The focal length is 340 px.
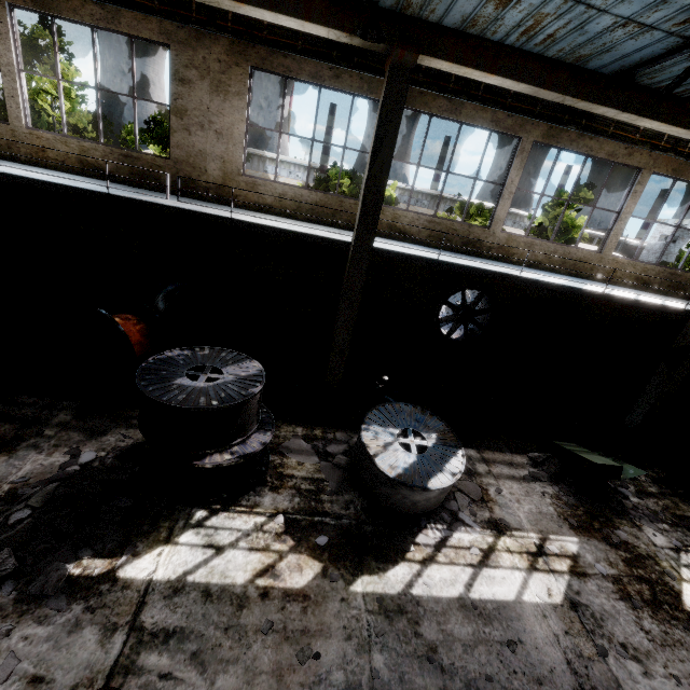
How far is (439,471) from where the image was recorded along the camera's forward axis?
6.24 metres

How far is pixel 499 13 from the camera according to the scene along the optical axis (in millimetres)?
7949

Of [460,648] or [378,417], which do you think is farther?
[378,417]

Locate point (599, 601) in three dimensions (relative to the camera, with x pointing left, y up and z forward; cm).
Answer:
(-413, -414, 558)

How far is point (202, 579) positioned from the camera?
15.4ft

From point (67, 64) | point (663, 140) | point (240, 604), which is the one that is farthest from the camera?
point (67, 64)

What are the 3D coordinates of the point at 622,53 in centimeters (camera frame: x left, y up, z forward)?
(-680, 715, 845)

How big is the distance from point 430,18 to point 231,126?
582 cm

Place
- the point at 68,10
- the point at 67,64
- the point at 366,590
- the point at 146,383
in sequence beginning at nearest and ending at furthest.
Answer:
the point at 366,590
the point at 146,383
the point at 68,10
the point at 67,64

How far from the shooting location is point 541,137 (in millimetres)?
10102

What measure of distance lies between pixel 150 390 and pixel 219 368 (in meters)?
1.26

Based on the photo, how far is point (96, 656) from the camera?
3.79 metres

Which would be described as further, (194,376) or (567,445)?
(567,445)

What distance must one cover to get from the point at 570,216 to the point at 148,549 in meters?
32.5

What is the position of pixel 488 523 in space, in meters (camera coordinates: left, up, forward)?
(-2.74, -3.40, 6.58)

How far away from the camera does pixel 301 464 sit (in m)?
7.00

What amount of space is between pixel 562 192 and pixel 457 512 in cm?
2920

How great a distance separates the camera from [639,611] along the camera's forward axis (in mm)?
5551

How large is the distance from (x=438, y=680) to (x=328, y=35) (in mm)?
10516

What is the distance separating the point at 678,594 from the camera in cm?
599

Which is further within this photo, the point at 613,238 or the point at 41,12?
the point at 613,238

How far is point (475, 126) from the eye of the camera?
995cm

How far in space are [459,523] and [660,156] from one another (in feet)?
40.8
